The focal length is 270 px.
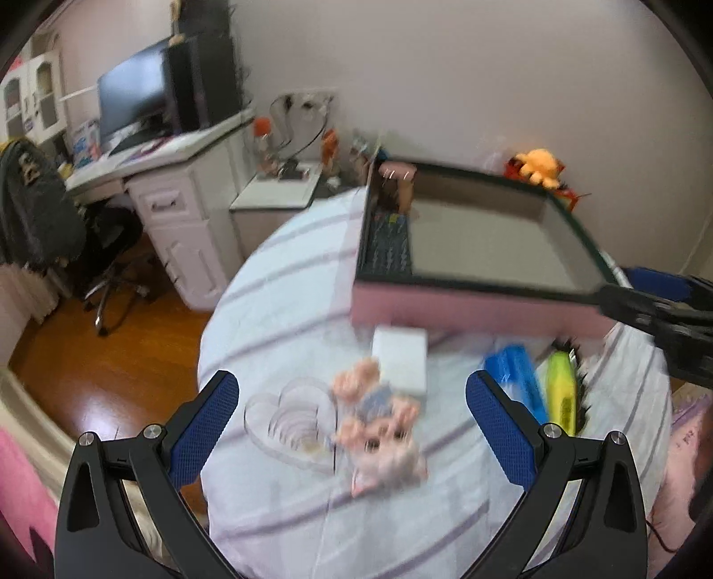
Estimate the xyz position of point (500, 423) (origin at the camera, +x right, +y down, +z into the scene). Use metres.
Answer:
(0.052, 0.045, 0.077)

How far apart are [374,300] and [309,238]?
0.135 meters

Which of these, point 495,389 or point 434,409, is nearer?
point 495,389

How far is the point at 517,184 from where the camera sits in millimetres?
325

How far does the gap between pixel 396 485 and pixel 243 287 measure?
211 millimetres

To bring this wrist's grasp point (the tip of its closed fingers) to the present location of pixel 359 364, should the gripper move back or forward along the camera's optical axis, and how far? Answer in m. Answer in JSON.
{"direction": "forward", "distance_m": 0.025}

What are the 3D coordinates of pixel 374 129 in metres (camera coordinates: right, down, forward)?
(0.103, -0.684, 0.998)

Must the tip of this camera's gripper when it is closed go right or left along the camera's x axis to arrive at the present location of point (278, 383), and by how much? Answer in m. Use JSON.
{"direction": "left", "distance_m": 0.050}

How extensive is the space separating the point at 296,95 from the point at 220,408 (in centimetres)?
119.2

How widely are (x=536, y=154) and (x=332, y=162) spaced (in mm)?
868

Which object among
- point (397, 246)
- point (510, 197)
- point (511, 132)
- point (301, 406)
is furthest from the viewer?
point (511, 132)

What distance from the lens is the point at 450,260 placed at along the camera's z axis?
275 mm

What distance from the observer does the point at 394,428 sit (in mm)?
136

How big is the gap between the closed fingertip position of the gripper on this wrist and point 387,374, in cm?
5.3

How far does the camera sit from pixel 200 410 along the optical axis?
0.249 ft

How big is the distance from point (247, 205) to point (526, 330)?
0.938m

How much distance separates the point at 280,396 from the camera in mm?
176

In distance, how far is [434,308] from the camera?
0.198 meters

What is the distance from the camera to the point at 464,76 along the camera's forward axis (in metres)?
0.767

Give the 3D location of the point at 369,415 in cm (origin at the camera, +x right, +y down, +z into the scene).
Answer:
(1.1, 6.7, 14.0)

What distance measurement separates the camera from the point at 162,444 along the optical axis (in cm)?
5.8

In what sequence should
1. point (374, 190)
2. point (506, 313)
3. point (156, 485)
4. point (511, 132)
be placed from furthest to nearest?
point (511, 132) > point (374, 190) > point (506, 313) > point (156, 485)

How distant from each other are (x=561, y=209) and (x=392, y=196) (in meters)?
0.248

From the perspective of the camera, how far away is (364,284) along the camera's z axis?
0.190 meters

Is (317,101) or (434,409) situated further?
(317,101)

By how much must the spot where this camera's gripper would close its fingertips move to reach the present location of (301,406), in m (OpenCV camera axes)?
(-0.032, 0.042, 0.041)

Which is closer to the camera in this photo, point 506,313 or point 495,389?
point 495,389
